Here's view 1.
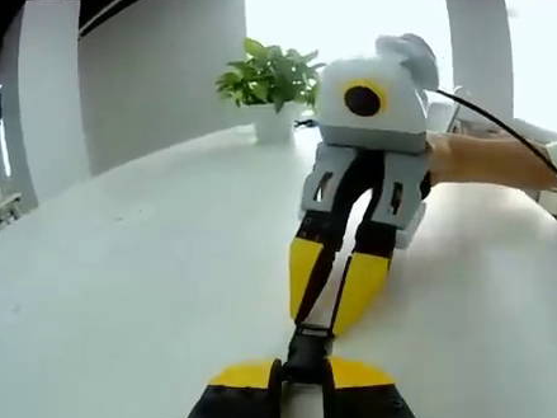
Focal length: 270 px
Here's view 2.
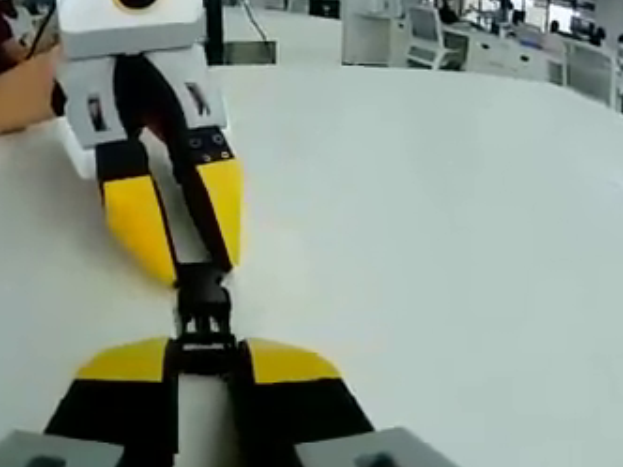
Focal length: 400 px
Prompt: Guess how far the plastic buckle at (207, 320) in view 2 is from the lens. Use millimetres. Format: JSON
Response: {"result_mm": 145}

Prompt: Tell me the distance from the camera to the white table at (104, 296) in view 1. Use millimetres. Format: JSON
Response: {"result_mm": 190}

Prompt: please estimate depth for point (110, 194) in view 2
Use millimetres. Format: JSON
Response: {"result_mm": 150}

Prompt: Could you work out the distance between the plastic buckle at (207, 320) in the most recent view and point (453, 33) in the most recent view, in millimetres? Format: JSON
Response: {"result_mm": 3545}

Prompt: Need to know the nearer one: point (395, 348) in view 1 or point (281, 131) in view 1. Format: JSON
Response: {"result": "point (395, 348) in view 1"}

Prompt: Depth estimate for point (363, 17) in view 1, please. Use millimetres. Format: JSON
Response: {"result_mm": 1826}

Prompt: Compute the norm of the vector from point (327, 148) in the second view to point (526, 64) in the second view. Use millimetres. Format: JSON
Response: {"result_mm": 2671}

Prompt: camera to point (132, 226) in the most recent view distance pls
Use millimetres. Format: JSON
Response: {"result_mm": 151}

